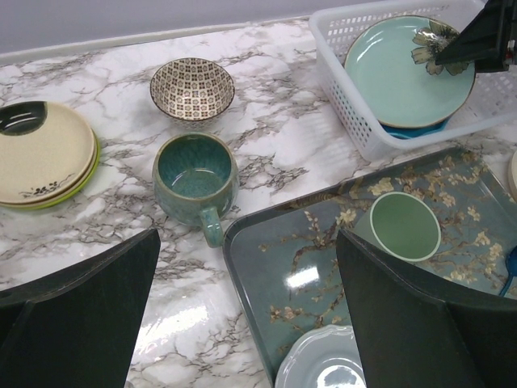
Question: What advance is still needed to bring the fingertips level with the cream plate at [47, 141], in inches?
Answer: 9.8 in

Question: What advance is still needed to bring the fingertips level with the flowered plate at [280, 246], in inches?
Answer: 5.4 in

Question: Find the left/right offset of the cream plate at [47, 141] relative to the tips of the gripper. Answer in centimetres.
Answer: 28.2 cm to the left

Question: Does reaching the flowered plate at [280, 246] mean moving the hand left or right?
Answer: right

